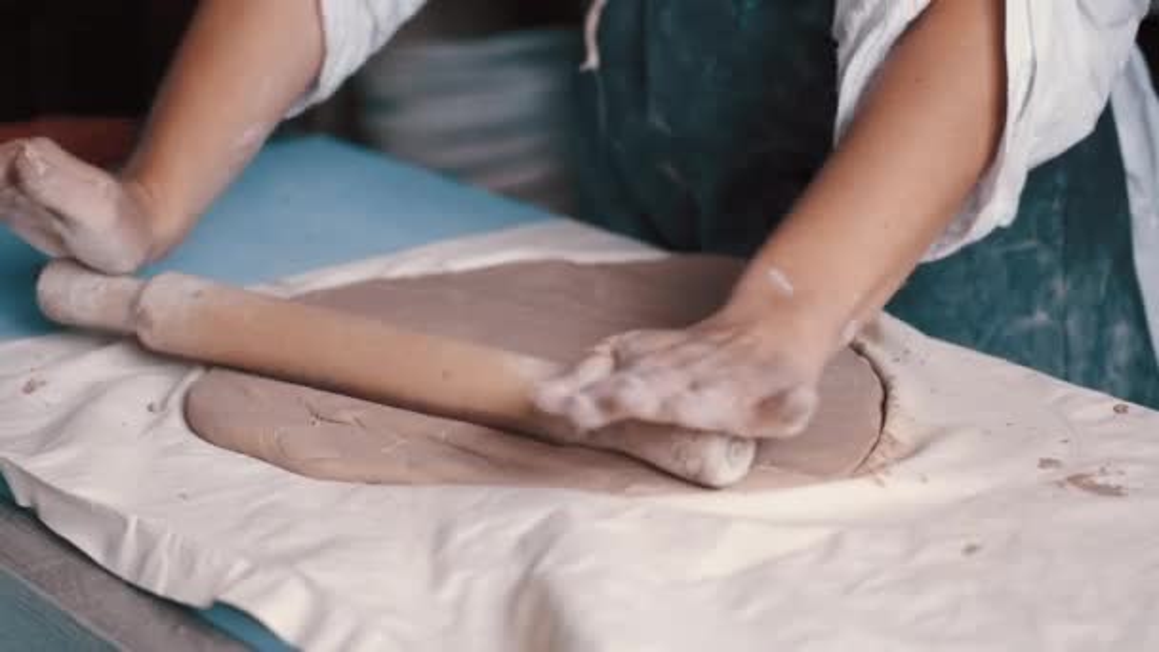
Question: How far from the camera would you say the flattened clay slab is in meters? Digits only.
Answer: 1.44

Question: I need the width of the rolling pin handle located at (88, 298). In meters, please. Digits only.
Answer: 0.03

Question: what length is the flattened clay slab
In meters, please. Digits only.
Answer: 0.39

